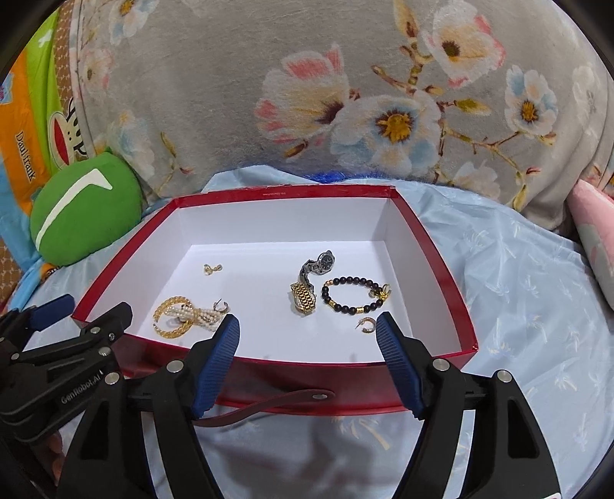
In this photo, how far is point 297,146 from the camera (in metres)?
0.429

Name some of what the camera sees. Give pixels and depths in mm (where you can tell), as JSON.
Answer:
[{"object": "floral grey blanket", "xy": [345, 95], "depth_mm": 340}, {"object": "box", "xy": [425, 249], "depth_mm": 203}, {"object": "bead bracelet", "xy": [355, 295]}, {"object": "pink pillow", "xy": [594, 230]}, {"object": "strap", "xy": [268, 403], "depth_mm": 138}]

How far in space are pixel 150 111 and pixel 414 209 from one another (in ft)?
1.894

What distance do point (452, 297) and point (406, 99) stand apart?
13.98 inches

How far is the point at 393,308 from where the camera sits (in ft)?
0.826

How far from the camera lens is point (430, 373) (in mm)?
68

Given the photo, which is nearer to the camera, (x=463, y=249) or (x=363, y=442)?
(x=363, y=442)

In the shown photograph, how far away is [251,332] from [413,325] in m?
0.168

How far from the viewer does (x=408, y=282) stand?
9.59 inches

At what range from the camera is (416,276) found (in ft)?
0.731

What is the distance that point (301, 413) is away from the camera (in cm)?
16.4

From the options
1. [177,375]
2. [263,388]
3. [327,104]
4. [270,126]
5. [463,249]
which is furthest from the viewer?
[270,126]

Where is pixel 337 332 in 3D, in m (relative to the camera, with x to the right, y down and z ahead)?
(0.030, 0.076, 0.232)

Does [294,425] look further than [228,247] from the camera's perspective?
No

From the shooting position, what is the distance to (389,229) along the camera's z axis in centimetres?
31.5

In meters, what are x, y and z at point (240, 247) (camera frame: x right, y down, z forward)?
(-0.106, -0.016, 0.364)

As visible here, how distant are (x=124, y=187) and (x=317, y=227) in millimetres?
497

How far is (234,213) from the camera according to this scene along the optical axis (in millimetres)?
334
